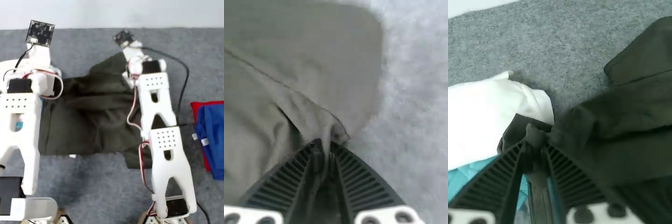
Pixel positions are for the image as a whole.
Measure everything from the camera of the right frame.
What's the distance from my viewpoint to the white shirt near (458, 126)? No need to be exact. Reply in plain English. Along the camera's viewing axis, the white shirt near (458, 126) is 20 centimetres out.
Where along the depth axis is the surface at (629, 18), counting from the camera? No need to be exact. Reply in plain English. The surface at (629, 18) appears at a camera distance of 29 centimetres.
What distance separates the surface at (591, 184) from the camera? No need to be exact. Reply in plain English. The surface at (591, 184) lies at roughly 9 centimetres from the camera.
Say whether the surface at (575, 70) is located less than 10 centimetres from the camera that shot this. No
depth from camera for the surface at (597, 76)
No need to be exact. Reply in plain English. The estimated depth of the surface at (597, 76) from the camera is 27 centimetres.
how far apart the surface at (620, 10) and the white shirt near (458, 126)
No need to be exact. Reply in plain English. The Euclidean distance from the surface at (620, 10) to the white shirt near (458, 126) measures 26 centimetres.
